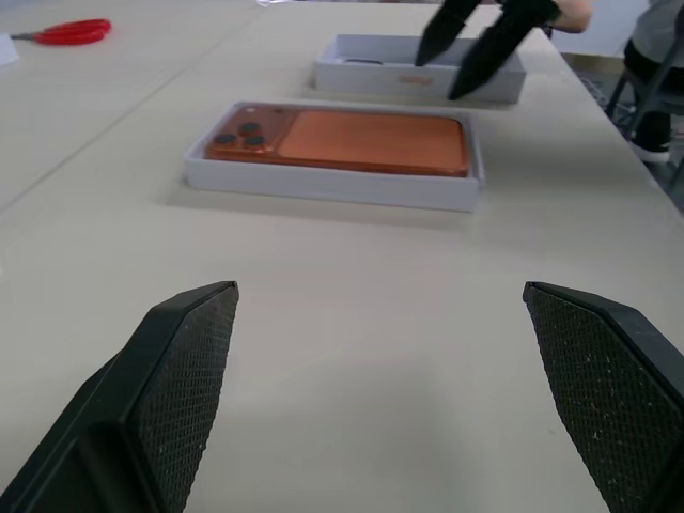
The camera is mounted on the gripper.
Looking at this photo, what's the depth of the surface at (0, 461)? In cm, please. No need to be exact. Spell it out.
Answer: Thirteen centimetres
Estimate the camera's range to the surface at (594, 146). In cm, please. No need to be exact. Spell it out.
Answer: Twenty-nine centimetres
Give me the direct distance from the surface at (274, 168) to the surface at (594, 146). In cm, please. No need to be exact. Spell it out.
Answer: Twenty-two centimetres
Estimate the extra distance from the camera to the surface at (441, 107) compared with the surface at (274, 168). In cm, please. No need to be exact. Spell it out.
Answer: Eleven centimetres
